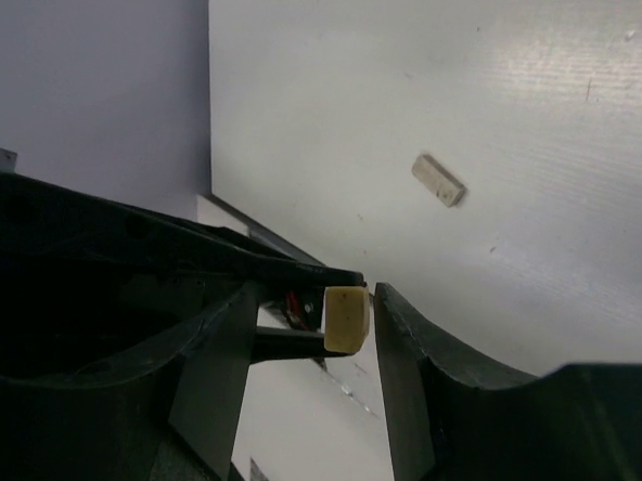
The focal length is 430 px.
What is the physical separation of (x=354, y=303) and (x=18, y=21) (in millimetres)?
690

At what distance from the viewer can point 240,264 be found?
0.481 feet

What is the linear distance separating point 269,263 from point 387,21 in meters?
0.342

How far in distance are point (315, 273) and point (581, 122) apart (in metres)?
0.242

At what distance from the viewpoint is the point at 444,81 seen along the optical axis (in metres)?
0.365

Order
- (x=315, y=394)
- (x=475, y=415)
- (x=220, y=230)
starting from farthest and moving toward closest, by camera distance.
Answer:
(x=315, y=394) > (x=220, y=230) > (x=475, y=415)

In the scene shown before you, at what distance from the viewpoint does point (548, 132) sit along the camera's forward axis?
0.997ft

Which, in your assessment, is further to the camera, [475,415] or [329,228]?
[329,228]

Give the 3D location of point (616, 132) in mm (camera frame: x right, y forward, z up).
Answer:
(193, 270, 71)

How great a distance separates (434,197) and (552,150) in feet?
0.376

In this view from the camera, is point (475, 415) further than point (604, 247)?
No

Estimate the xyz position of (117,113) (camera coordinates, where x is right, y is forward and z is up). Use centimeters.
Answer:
(-33.1, 69.4, 20.8)

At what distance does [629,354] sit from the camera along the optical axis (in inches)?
11.39

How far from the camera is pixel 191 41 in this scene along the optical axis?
28.37 inches

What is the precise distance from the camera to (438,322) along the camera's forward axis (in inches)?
16.62

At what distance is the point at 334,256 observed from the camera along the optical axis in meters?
0.538

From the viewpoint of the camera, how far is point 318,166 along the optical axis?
0.527 metres

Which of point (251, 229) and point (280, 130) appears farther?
point (251, 229)

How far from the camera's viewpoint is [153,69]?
703mm

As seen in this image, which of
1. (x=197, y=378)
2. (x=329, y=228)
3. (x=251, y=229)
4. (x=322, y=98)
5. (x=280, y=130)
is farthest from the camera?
(x=251, y=229)

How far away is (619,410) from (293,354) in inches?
5.20

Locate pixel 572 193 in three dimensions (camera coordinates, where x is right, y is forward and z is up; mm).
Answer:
(180, 299, 34)

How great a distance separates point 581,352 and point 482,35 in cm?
25.7
